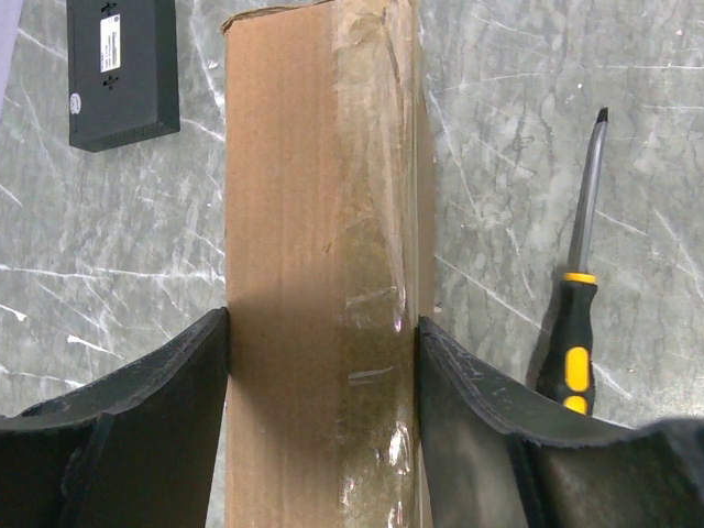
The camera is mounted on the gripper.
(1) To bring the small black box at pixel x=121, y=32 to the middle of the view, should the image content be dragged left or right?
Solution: right
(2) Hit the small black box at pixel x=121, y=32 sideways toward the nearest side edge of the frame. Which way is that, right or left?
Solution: left
